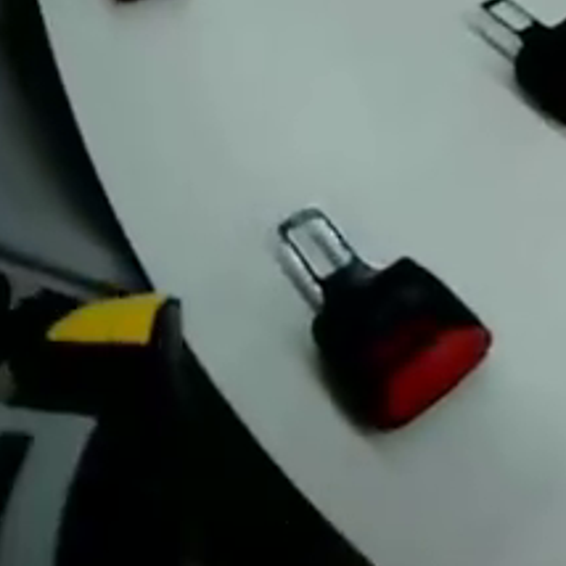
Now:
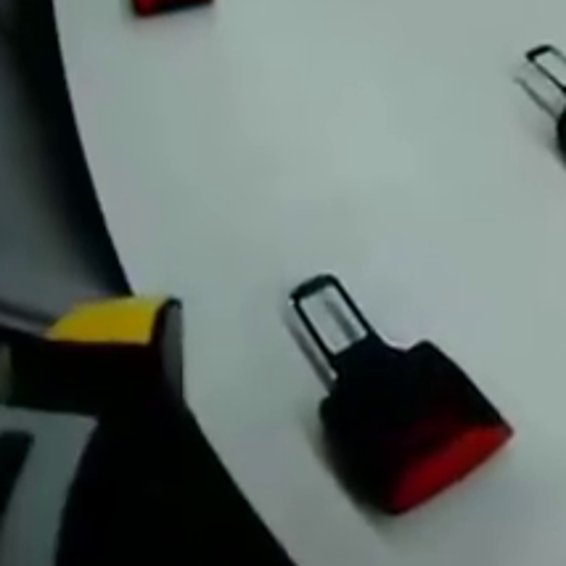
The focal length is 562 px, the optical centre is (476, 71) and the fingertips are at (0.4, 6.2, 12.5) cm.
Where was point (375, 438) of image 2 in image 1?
[363, 354]
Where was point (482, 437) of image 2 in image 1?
[464, 348]
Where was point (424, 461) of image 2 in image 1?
[411, 373]
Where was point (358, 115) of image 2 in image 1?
[329, 70]
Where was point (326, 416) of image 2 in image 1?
[317, 336]
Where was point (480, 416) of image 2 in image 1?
[460, 323]
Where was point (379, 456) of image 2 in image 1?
[368, 371]
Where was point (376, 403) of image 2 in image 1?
[363, 321]
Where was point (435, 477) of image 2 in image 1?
[422, 391]
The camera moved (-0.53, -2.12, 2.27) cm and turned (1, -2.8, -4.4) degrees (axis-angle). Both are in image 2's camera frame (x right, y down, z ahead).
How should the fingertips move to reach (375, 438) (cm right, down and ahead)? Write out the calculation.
Same point in image 1: (363, 354)
Lens distortion: too large to triangulate
Estimated depth ≈ 14.3 cm
Right of the camera ≈ -3.1 cm
Down from the camera ≈ 11.2 cm
Offset = (right, down, depth) − fingertips = (-3.1, 11.2, 14.3) − (0.4, 6.2, 12.5) = (-3.5, 5.0, 1.8) cm
If I closed now, would that point be between the fingertips? no
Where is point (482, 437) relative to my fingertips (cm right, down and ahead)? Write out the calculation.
Same point in image 1: (464, 348)
Lens distortion: too large to triangulate
Estimated depth ≈ 15.0 cm
Right of the camera ≈ 0.2 cm
Down from the camera ≈ 11.6 cm
Offset = (right, down, depth) − fingertips = (0.2, 11.6, 15.0) − (0.4, 6.2, 12.5) = (-0.2, 5.4, 2.5) cm
If I closed now, would that point be between the fingertips? no
